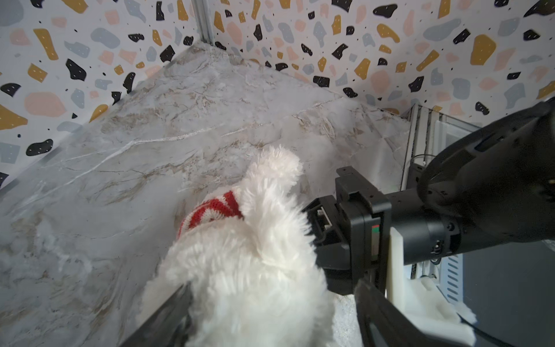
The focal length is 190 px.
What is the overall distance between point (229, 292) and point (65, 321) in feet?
1.262

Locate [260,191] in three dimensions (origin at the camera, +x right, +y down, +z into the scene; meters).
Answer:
(-0.007, 0.005, 0.109)

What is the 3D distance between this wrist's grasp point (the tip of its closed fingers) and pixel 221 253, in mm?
31

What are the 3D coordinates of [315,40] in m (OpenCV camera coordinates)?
(0.125, -0.393, 0.577)

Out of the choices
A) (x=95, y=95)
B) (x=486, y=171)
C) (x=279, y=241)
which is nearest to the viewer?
(x=279, y=241)

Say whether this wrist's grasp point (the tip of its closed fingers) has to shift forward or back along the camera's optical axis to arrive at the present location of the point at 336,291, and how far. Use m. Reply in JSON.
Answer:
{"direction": "forward", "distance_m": 0.063}

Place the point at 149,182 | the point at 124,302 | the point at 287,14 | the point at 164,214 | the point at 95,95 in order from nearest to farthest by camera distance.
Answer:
1. the point at 124,302
2. the point at 164,214
3. the point at 149,182
4. the point at 95,95
5. the point at 287,14

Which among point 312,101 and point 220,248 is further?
point 312,101

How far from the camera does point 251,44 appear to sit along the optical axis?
2.178 feet

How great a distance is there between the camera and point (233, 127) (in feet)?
1.603

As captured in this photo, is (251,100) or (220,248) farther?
(251,100)

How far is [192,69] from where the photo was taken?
0.586m

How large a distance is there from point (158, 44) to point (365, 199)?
0.710m

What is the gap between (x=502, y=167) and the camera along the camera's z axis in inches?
4.38

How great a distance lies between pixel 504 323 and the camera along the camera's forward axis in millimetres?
329

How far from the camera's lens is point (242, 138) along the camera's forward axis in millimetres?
475

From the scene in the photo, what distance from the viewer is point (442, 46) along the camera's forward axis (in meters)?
0.474

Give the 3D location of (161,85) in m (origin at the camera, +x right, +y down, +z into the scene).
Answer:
(-0.314, -0.255, 0.545)

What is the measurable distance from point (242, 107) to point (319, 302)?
0.504m

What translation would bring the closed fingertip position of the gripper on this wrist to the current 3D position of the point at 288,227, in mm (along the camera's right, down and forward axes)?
(8, -30, 4)

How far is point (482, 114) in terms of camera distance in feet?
1.744

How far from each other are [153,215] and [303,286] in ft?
1.219

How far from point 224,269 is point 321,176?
1.230 feet

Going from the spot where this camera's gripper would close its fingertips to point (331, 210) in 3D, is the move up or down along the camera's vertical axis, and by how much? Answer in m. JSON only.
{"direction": "up", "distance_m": 0.028}

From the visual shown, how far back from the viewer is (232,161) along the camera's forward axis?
1.449ft

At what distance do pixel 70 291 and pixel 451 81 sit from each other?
2.991ft

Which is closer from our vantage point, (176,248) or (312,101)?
(176,248)
